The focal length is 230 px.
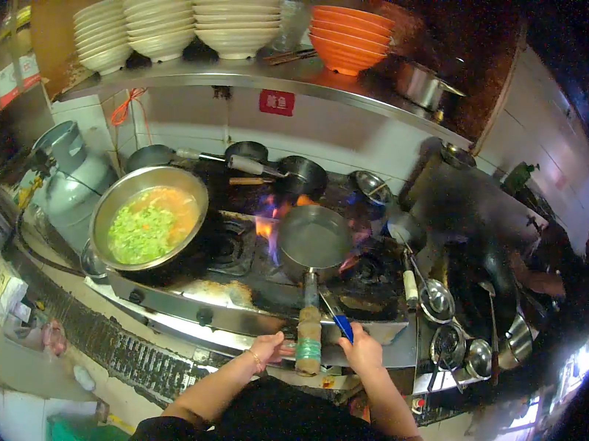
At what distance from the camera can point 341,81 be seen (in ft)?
1.41

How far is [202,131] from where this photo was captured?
0.93m

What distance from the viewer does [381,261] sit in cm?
67.5

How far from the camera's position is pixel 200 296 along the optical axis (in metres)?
0.51

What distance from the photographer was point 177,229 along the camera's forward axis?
53.3 centimetres

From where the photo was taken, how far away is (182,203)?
59.9 cm

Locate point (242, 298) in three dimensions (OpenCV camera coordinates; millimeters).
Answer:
(-126, 196, 534)

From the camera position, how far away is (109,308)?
1247 mm

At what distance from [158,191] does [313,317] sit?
575mm

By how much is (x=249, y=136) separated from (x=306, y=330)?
0.84 meters

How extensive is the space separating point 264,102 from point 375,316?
86.0cm

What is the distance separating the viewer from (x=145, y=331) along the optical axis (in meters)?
1.09

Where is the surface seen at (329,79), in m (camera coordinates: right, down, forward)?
(0.083, -0.309, 0.427)

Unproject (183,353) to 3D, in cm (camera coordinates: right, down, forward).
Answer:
(-64.1, 79.7, 106.5)

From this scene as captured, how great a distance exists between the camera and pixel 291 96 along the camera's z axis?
0.82m
